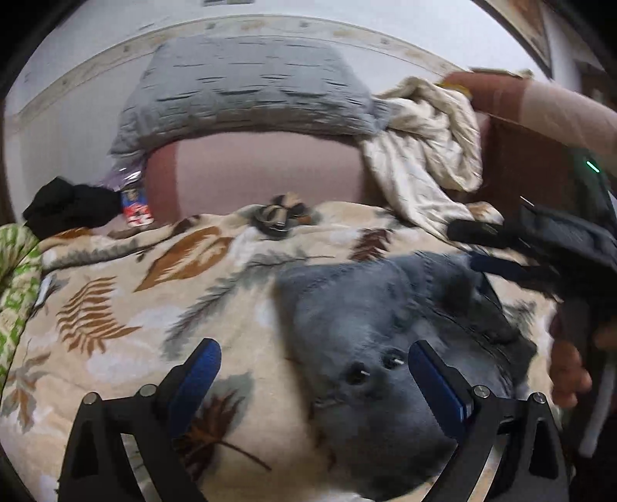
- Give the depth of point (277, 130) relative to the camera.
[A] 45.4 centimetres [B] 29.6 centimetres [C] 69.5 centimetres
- A
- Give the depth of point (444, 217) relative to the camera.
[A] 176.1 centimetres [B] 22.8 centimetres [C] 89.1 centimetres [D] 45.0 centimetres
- D
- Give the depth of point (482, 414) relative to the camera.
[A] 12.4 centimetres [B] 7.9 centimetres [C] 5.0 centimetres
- C
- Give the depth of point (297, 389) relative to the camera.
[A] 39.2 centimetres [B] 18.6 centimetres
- B
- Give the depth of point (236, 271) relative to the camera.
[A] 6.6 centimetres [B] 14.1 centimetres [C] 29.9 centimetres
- C
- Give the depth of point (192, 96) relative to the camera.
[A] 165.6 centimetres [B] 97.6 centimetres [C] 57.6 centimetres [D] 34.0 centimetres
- D
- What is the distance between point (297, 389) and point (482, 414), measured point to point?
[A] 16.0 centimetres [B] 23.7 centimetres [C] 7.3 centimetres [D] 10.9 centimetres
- A
